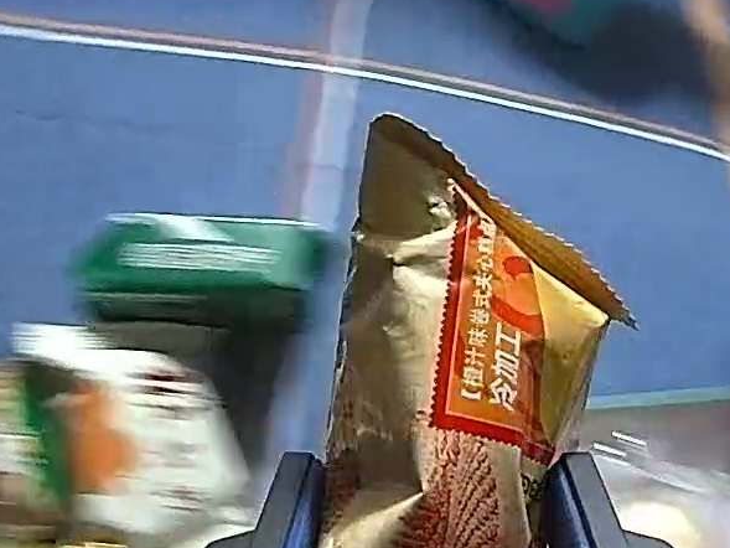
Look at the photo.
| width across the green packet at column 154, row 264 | 3.3 cm |
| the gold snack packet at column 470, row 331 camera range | 10.7 cm |
